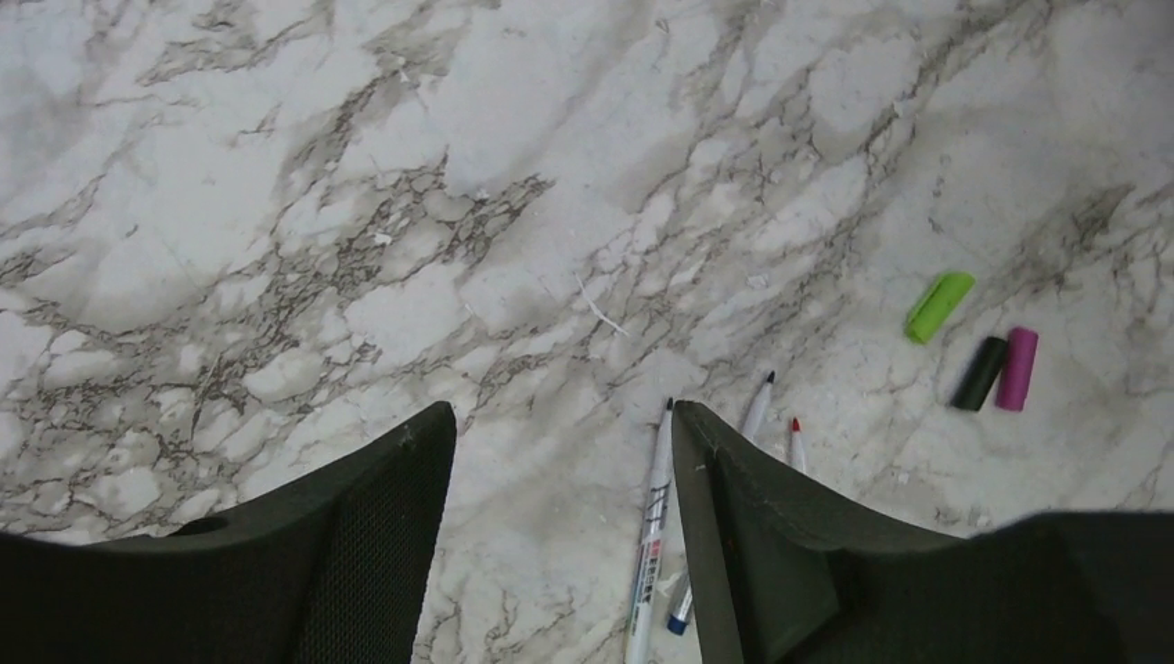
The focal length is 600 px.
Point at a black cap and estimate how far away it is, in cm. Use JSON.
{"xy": [989, 360], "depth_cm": 29.7}
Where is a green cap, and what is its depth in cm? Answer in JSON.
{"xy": [947, 291], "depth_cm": 29.8}
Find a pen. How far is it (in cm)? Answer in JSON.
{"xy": [637, 635], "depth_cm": 28.6}
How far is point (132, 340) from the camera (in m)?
0.30
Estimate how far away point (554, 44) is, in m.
0.31
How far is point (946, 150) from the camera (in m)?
0.31
